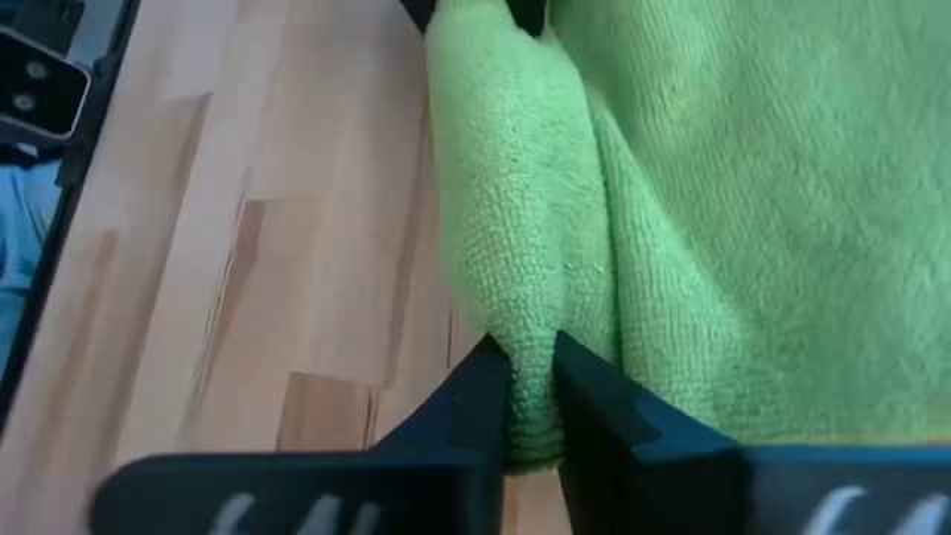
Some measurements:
Relative to the jaws, the side-to-side position of the lime green microfiber towel at x=694, y=146 is 4.3 cm right.
The vertical component of the lime green microfiber towel at x=694, y=146's offset from the gripper axis, in the wrist image, is 4.2 cm up.
Moving straight along its axis, the tool tip reaches the level of the lime green microfiber towel at x=694, y=146 after 2.8 cm.
